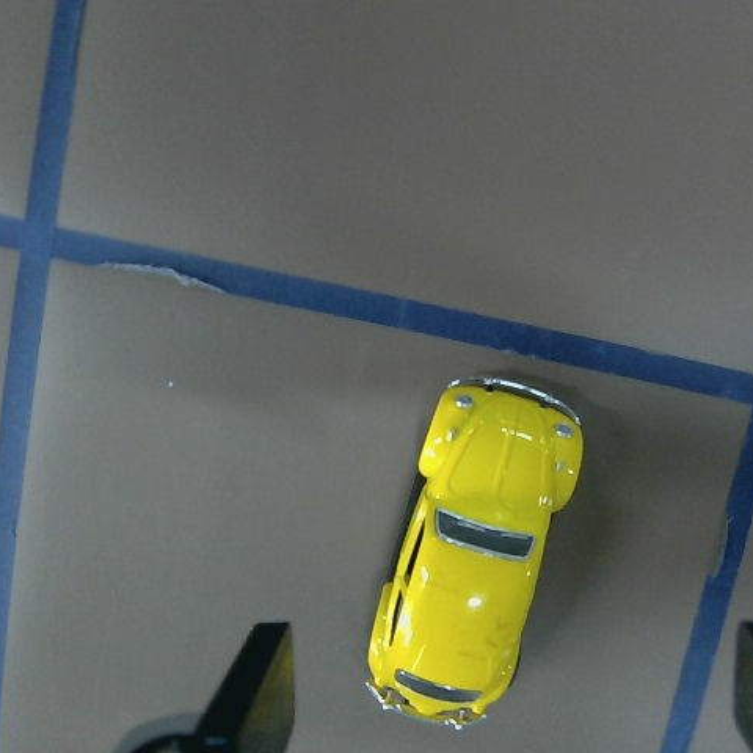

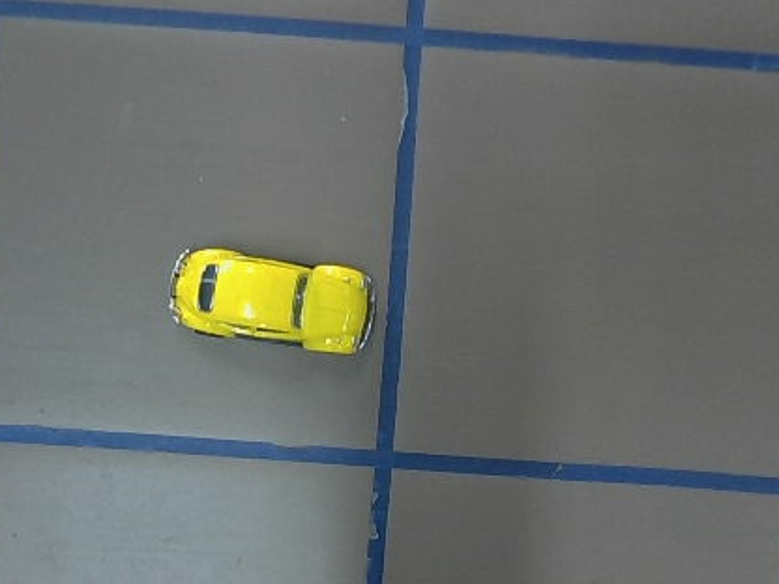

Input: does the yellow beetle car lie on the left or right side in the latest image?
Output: left
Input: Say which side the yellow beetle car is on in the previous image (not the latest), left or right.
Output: right
